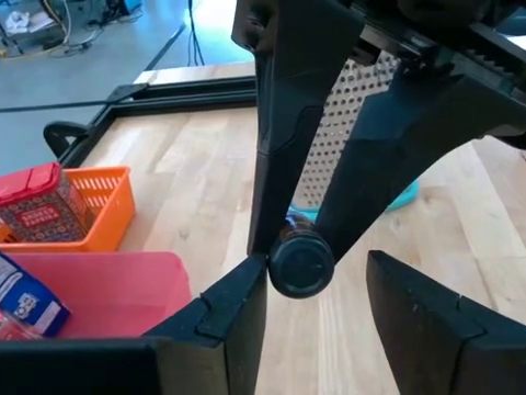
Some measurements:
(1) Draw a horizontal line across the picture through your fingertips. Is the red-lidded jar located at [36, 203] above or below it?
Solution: above
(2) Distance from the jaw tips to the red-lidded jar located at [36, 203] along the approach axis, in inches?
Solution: 9.0 in
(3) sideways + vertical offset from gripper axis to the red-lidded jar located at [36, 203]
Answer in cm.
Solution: left: 25.5 cm, down: 6.6 cm
